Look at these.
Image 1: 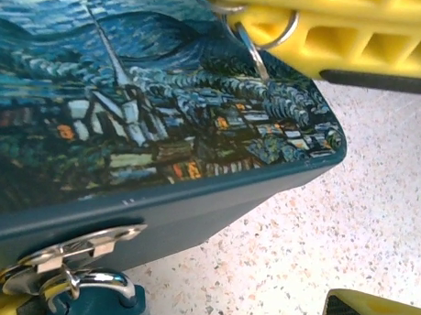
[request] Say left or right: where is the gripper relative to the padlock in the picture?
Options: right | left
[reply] right
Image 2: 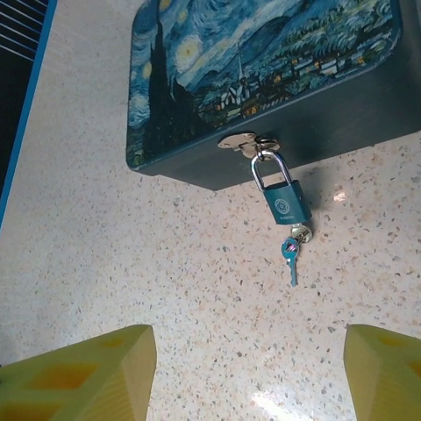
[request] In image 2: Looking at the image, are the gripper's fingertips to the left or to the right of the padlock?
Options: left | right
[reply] left
